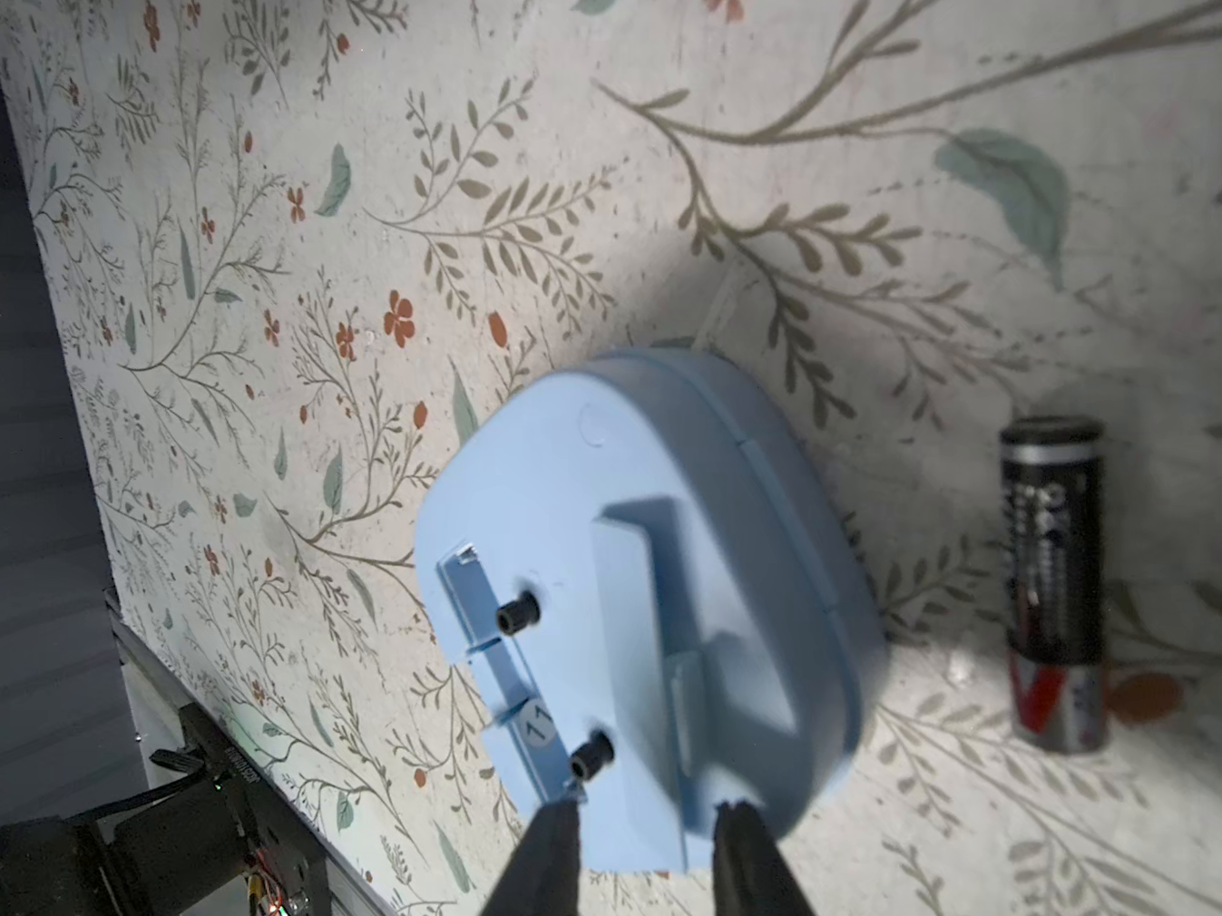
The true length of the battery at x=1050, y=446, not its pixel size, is 5 cm.
